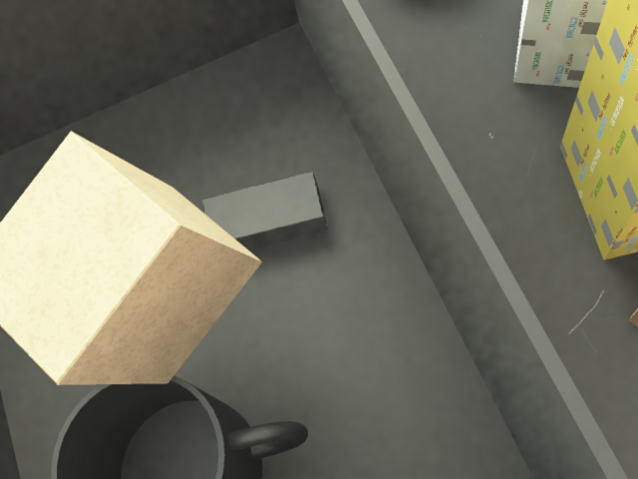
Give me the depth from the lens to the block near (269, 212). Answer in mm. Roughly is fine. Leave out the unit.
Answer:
470
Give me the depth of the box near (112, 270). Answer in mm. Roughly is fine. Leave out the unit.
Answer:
287
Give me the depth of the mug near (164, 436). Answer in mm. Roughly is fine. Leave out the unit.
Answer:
447
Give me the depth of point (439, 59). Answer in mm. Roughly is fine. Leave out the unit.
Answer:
524
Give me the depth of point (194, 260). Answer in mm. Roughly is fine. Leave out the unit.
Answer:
312
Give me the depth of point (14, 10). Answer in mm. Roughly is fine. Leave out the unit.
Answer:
440
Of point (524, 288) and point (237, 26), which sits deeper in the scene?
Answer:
point (237, 26)
